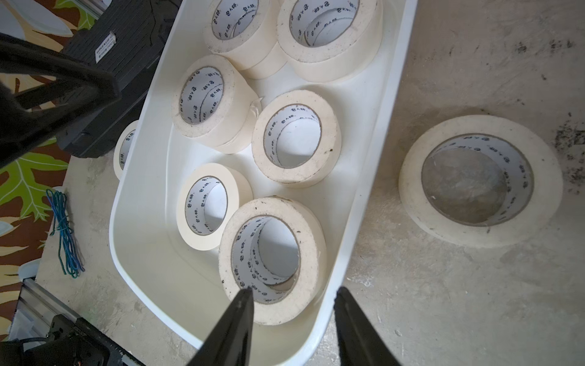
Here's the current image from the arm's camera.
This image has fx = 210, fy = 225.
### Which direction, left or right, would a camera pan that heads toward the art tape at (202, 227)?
left

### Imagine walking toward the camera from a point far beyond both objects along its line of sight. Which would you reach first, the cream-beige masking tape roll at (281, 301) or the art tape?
the art tape

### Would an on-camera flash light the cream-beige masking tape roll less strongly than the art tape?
no

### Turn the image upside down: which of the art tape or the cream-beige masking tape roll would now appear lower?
the art tape

